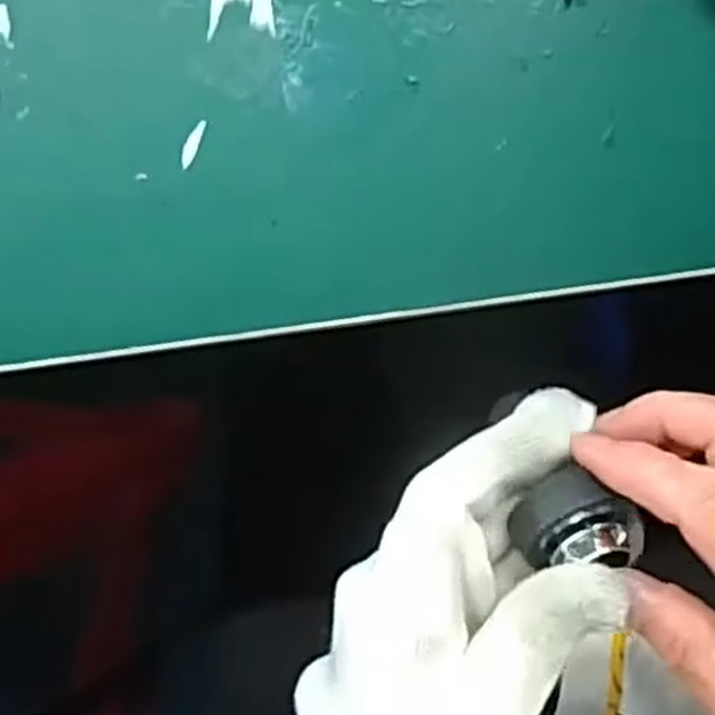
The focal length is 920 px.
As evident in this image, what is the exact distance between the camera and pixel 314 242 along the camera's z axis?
277 mm

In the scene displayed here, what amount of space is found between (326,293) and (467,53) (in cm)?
8.5

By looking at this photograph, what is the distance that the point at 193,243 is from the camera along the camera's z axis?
284mm

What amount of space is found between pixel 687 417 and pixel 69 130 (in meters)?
0.21

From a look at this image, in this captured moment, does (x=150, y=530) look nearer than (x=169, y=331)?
No

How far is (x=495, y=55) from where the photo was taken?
0.27m

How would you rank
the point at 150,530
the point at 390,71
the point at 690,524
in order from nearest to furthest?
the point at 690,524, the point at 390,71, the point at 150,530

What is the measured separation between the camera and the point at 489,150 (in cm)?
27.4

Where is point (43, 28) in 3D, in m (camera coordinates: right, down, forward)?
(-0.100, -0.107, 0.294)

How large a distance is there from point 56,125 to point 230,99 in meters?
0.06

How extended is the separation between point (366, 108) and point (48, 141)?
10.2 centimetres

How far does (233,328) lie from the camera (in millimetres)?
283

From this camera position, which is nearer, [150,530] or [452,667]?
[452,667]

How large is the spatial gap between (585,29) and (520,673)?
0.19 m

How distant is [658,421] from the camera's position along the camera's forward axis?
0.27 meters

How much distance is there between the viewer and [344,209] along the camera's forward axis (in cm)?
27.7

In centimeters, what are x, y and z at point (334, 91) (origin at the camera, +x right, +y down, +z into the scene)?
(-0.7, -8.4, 27.9)

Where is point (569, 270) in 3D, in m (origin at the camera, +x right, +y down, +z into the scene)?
(0.065, -0.028, 0.275)

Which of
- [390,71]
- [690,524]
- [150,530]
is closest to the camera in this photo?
[690,524]

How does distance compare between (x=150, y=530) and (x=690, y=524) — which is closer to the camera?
(x=690, y=524)

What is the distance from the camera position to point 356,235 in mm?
276

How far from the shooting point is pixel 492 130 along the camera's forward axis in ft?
0.90
